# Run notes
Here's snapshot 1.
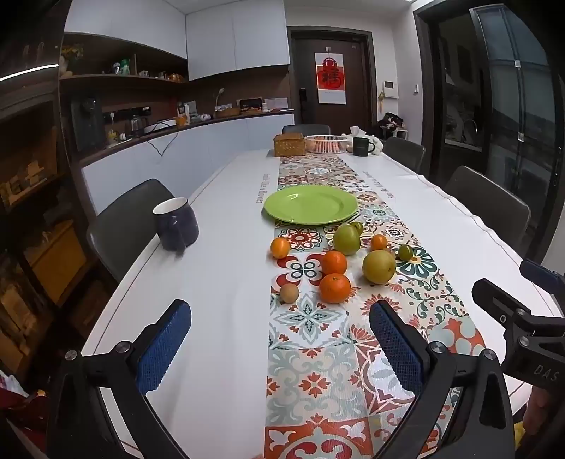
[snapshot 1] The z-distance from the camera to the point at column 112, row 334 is 0.234 meters.
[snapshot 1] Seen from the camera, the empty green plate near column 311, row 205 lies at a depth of 0.527 meters.
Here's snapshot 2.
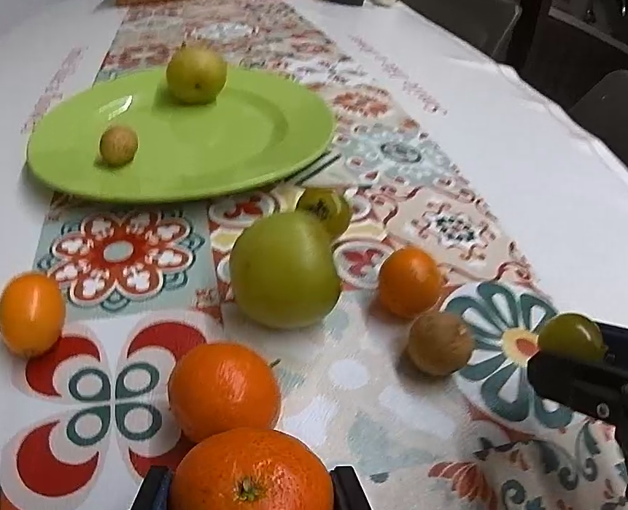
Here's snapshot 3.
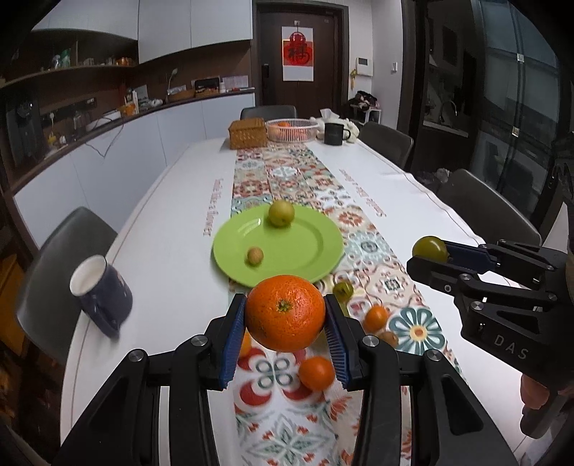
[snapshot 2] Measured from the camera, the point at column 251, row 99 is 0.359 meters away.
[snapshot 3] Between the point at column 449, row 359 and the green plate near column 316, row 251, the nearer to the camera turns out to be the point at column 449, row 359.
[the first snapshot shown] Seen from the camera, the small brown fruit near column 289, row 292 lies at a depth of 0.277 meters.
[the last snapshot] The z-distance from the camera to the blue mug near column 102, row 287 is 0.219 meters.
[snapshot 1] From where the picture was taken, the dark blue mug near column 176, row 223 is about 0.367 meters away.
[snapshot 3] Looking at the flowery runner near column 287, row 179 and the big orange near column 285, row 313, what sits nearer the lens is the big orange.
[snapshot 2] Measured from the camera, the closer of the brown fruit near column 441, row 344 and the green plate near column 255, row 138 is the brown fruit.
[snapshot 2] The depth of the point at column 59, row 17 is 0.723 meters.
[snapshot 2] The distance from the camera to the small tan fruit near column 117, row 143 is 0.264 meters.
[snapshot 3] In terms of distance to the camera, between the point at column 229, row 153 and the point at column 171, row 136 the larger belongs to the point at column 171, row 136.
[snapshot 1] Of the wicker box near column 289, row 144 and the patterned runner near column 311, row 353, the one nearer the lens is the patterned runner.
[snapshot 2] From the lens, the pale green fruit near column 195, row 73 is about 0.329 meters away.
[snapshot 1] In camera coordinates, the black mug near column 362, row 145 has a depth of 0.980 meters.
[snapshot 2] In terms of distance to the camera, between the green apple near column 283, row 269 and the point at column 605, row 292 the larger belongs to the point at column 605, row 292.
